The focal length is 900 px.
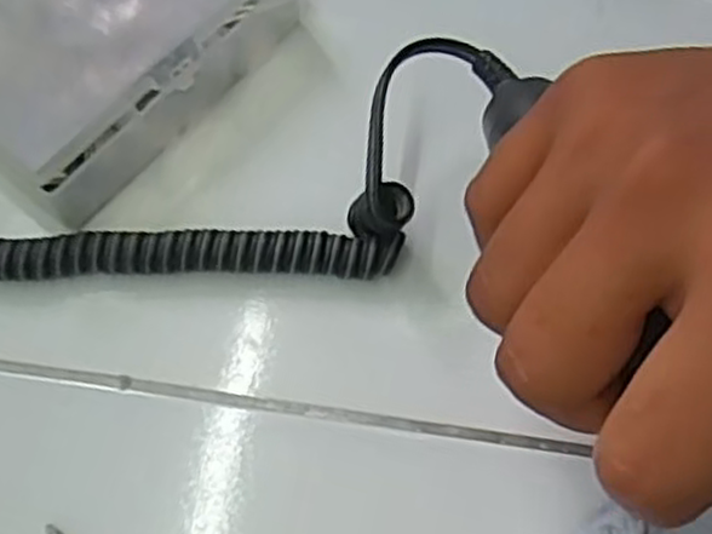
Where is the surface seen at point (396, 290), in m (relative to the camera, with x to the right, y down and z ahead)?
(0.012, 0.007, 0.279)

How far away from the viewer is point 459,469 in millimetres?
258

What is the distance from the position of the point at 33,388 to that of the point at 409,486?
0.116 meters

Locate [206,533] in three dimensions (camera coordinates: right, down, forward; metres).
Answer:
(-0.042, 0.074, 0.251)

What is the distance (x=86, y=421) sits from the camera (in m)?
0.265

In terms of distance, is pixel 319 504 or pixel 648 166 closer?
pixel 648 166

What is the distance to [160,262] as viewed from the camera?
27.7 centimetres

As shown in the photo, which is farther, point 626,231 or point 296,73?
point 296,73

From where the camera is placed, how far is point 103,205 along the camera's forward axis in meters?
0.290

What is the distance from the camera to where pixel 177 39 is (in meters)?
0.277

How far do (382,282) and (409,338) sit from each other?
2.0cm

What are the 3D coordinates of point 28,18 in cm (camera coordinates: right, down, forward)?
(-10.7, -8.1, 28.5)

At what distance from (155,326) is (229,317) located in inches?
0.91

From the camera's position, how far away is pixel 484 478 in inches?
10.07

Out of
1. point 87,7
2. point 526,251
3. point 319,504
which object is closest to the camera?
point 526,251

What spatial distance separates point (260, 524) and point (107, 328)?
0.077 m

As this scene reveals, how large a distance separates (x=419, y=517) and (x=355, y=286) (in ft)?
0.231

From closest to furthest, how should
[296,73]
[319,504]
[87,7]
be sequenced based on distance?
[319,504] < [87,7] < [296,73]

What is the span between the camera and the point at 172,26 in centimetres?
27.9

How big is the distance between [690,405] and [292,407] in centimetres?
13.2

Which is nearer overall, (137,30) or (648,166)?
(648,166)

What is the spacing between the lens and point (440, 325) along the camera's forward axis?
274 mm

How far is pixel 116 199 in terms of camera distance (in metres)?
0.296
